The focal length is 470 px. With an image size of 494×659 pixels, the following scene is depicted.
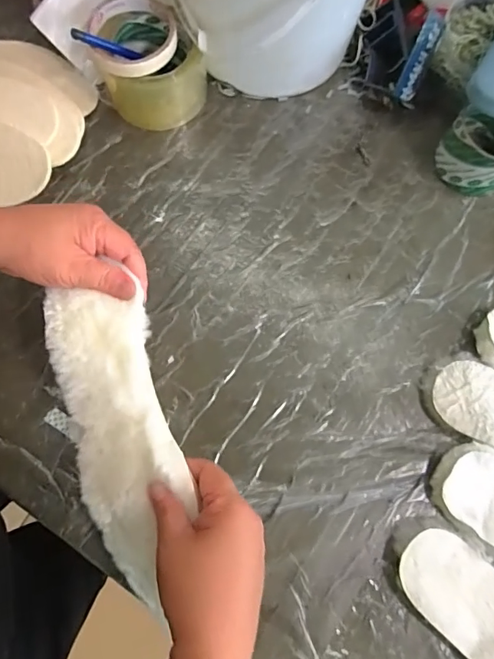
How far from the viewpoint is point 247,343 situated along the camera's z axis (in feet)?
1.452

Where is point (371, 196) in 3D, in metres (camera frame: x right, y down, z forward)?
(0.128, -0.139, 0.488)

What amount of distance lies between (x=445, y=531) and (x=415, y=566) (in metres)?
0.039

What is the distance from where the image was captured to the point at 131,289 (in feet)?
1.192

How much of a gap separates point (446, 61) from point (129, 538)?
533 mm

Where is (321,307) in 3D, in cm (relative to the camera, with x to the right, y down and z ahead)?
(7.1, -2.2, 45.6)

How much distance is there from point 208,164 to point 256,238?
0.321ft

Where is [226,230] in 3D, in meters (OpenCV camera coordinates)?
(-0.021, -0.100, 0.470)

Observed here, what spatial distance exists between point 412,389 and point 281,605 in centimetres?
21.6

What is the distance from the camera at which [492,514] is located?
1.312ft

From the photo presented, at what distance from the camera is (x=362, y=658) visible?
1.252 ft

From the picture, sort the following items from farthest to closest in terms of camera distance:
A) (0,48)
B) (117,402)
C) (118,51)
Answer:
(0,48) → (118,51) → (117,402)

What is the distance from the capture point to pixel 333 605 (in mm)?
391

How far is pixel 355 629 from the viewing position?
1.272 feet

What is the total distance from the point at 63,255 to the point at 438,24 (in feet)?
1.383

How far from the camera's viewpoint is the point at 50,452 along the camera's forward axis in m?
0.409

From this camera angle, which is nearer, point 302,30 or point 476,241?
point 302,30

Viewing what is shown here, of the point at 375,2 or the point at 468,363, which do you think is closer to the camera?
the point at 468,363

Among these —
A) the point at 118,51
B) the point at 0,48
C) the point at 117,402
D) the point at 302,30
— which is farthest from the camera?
the point at 0,48

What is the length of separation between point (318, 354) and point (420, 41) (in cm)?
32.6

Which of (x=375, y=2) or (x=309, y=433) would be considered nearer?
(x=309, y=433)

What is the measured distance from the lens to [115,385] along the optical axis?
35.2 centimetres

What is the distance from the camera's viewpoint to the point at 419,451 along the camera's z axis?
42.4 centimetres
